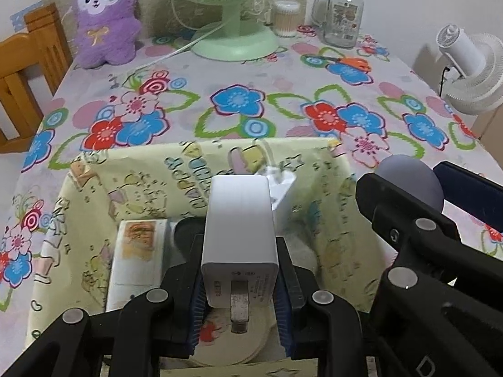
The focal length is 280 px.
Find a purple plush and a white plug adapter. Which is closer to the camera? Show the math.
Purple plush: at (108, 26), depth ≈ 42.0 cm
White plug adapter: at (239, 239), depth ≈ 9.6 cm
Compare the depths: 9.6 < 42.0
Closer to the camera: white plug adapter
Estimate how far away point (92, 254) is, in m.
0.18
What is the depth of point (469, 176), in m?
0.10
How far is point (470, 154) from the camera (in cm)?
32.0
